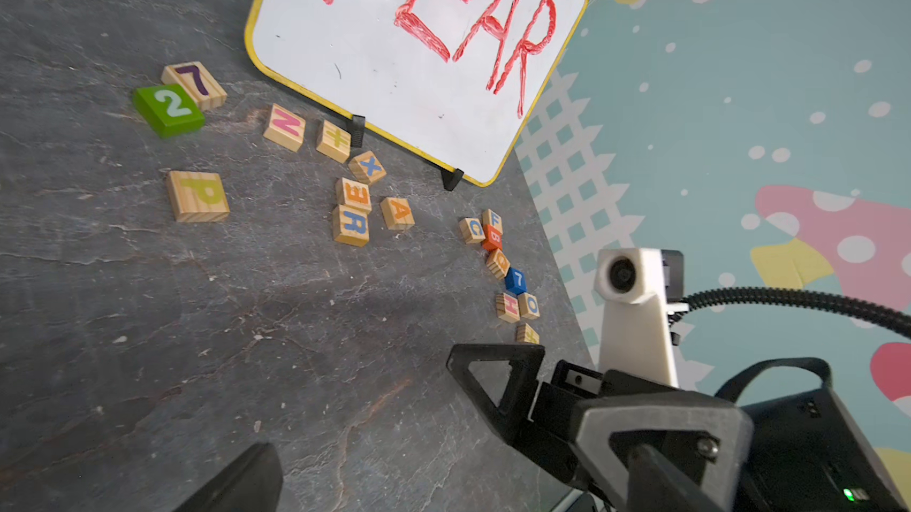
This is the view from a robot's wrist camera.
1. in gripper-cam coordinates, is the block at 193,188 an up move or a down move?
up
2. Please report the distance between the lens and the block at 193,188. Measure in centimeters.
24.7 cm
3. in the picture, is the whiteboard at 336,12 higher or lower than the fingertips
higher
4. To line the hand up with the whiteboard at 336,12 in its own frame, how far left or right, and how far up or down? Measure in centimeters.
left 10.2 cm, up 13.1 cm
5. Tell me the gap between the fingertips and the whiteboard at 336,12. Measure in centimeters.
36.2 cm
